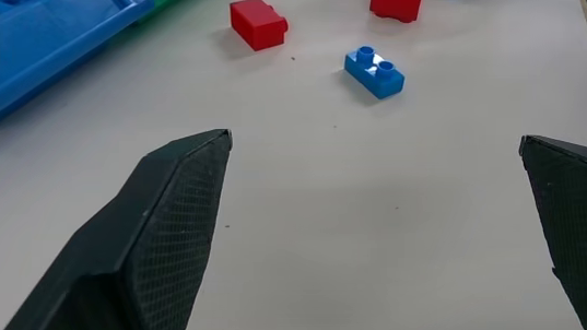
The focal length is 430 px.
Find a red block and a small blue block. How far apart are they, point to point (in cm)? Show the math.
Red block: at (255, 20), depth ~ 22.9 cm
Small blue block: at (374, 71), depth ~ 21.3 cm
Difference in the image plane ~ 6.9 cm
Depth difference = 22.9 - 21.3 = 1.6 cm
Total distance = sqrt(difference in the image plane**2 + depth difference**2) = sqrt(6.9**2 + 1.6**2) = 7.1 cm
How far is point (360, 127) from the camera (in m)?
0.194
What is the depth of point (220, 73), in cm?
21.5
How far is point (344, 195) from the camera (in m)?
0.161
